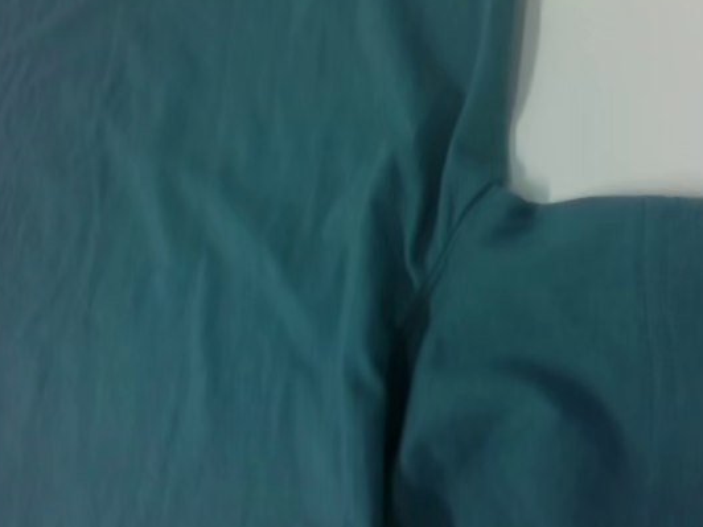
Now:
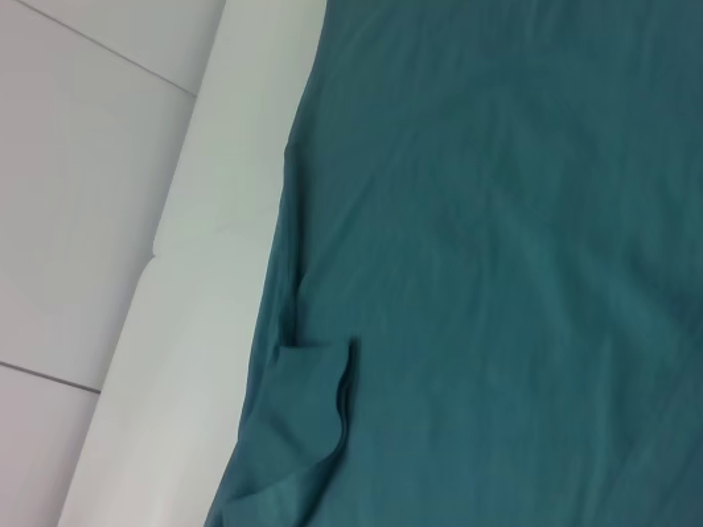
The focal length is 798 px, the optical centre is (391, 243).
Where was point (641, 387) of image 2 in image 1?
[228, 303]
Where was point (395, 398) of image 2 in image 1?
[3, 354]
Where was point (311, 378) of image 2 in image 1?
out of view
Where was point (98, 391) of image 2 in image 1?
out of view
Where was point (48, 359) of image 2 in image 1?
out of view
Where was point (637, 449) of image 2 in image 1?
[223, 364]
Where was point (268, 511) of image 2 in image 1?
out of view
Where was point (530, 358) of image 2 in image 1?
[133, 291]
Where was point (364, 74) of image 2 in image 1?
out of view
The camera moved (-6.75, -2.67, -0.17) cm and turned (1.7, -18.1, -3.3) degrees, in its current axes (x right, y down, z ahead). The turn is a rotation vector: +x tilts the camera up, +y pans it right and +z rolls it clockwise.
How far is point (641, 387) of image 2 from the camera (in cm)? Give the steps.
In image 1: (228, 303)
Lens distortion: small
Corrected for the turn = (228, 303) rotated by (-1.7, 18.1, 3.3) degrees = (479, 324)
Parallax in x = 479 − 641 = -162 px
Pixels from centre = 479 − 391 = 88 px
Depth = (focal length × move right − pixels from centre × move ahead) ÷ parallax = (798 × (-6.75) − 88 × (-0.17)) ÷ (-162) = (-5386.5 − (-14.96)) ÷ (-162) = -5371.54 ÷ (-162) = 33.2 cm
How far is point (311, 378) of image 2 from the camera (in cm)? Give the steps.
In image 1: out of view, so can't triangulate
Estimated depth ≈ 53.0 cm
